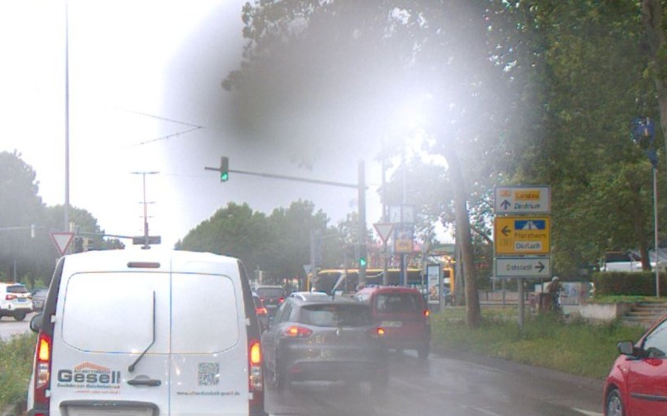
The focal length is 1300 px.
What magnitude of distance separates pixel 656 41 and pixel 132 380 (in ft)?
55.8

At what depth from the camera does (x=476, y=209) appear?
113ft

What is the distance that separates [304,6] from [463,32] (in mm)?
14666

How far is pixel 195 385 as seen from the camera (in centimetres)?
878

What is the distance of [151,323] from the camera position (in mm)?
8741

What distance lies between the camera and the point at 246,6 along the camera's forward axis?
128 ft

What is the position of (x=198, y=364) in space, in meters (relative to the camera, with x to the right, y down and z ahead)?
(-0.91, 1.01, 8.76)

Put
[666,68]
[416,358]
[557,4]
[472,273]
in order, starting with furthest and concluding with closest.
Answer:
[472,273] → [416,358] → [557,4] → [666,68]

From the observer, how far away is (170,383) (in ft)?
28.6

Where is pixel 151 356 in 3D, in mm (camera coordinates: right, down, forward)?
(-1230, 959, 8708)

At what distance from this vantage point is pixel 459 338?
34444mm

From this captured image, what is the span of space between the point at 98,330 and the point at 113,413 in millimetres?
555

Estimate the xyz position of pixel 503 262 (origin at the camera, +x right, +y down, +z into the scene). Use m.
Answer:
(4.31, 1.36, 34.30)

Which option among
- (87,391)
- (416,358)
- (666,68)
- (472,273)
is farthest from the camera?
(472,273)

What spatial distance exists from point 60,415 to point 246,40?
30963 millimetres

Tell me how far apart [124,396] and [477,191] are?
26316mm

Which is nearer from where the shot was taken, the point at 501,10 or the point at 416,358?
the point at 501,10

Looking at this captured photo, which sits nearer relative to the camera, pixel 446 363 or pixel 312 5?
pixel 446 363

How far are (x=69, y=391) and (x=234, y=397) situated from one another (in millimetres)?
1127

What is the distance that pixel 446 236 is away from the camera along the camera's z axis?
34.6m

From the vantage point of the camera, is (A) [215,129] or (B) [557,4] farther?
(B) [557,4]

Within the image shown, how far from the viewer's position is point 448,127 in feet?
127

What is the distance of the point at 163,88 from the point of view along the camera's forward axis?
884 centimetres
